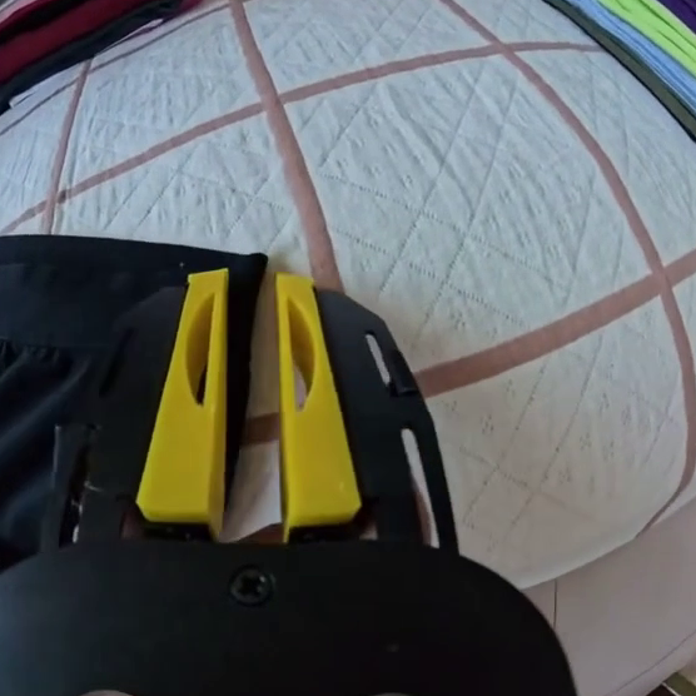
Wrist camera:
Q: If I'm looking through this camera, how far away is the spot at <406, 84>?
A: 20.2 cm
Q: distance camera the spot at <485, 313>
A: 17.1 cm
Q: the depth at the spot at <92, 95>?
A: 22.9 cm
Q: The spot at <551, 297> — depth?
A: 17.1 cm
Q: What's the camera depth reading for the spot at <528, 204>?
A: 18.0 cm
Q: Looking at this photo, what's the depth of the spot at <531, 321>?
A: 16.9 cm
